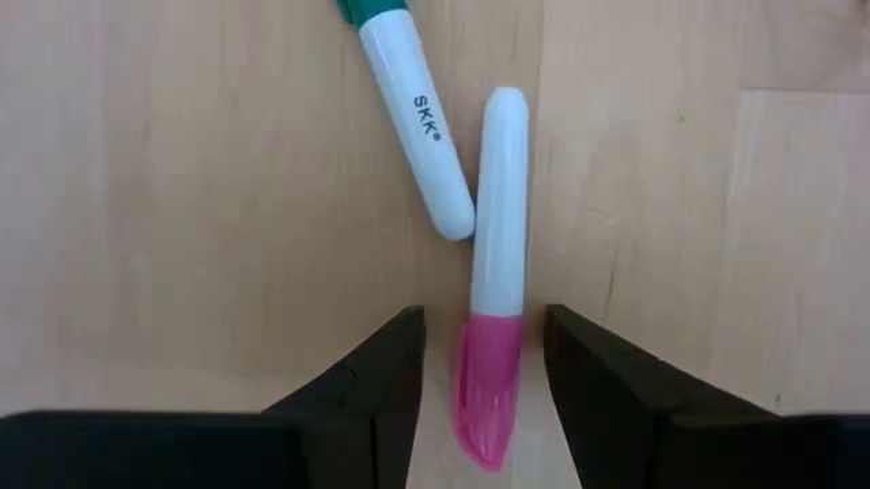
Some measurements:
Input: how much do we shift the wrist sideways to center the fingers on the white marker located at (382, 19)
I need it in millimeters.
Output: My estimate is 22 millimeters to the left.
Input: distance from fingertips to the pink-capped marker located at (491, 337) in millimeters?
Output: Estimated at 13 millimeters.
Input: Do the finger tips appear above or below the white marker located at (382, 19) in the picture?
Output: The finger tips appear below the white marker located at (382, 19) in the picture.
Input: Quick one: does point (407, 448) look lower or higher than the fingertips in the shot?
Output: In the shot, point (407, 448) appears lower than the fingertips.
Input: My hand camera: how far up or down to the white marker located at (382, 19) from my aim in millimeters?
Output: Should be 68 millimeters up.
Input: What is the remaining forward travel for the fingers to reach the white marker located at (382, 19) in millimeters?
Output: 6 millimeters or so.
